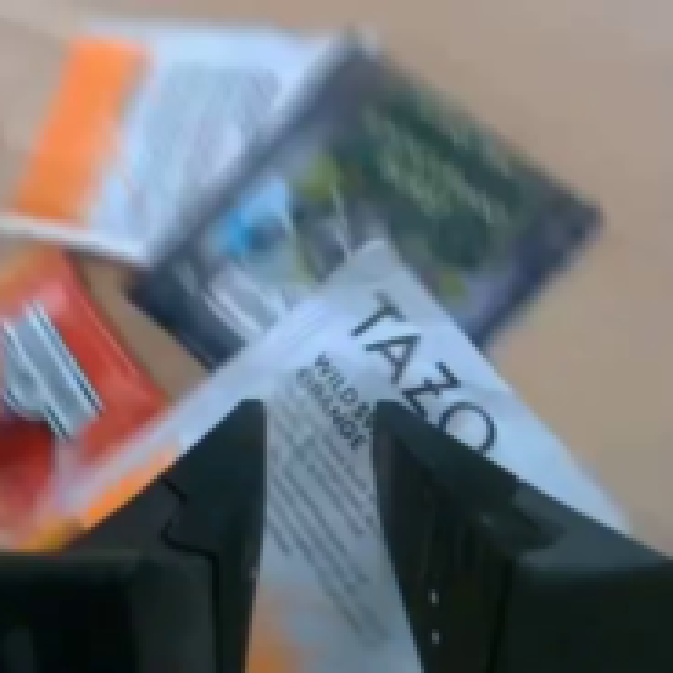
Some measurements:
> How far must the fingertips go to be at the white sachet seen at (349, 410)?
1.3 cm
